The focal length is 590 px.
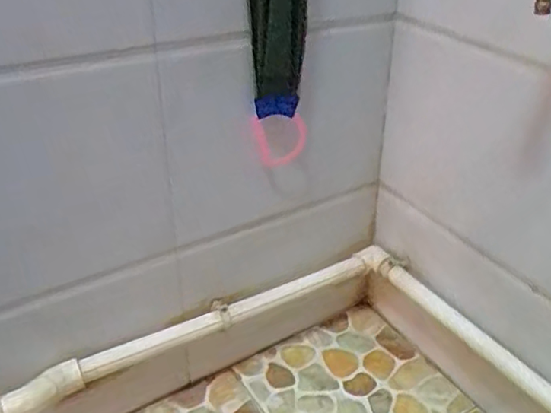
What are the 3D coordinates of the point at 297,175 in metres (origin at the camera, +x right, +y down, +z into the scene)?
(0.036, -0.050, 0.941)

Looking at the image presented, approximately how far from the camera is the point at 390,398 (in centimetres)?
101.1

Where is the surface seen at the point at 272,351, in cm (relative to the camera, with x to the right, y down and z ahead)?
(-0.3, 27.1, 111.6)

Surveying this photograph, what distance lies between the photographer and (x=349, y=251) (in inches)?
42.27

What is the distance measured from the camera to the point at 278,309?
1.103 meters

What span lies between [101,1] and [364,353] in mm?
749

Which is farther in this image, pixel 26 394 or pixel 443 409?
pixel 443 409

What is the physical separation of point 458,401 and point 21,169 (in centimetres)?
76.6

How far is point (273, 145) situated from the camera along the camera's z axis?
0.845m

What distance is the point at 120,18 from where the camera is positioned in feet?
2.714

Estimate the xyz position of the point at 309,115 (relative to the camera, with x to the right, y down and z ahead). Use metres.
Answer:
(0.052, -0.137, 0.879)

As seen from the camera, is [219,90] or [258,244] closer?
[219,90]

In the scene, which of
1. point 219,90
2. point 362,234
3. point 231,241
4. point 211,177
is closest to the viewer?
point 219,90

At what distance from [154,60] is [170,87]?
0.040 meters

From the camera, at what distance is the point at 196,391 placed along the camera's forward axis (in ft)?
3.428

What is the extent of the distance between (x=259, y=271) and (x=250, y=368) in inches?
8.32

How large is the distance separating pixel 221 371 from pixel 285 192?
1.167ft

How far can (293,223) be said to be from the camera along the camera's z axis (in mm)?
984

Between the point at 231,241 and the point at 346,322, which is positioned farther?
the point at 346,322

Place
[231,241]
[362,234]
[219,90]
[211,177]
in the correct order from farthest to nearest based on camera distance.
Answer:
1. [362,234]
2. [231,241]
3. [211,177]
4. [219,90]

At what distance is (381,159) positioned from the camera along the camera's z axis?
3.284 ft

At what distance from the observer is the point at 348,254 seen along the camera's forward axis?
1.076 meters

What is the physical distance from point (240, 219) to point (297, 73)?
258 mm
